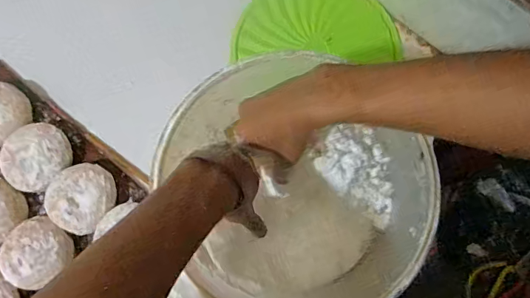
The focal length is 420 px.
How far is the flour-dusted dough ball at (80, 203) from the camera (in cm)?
56.6
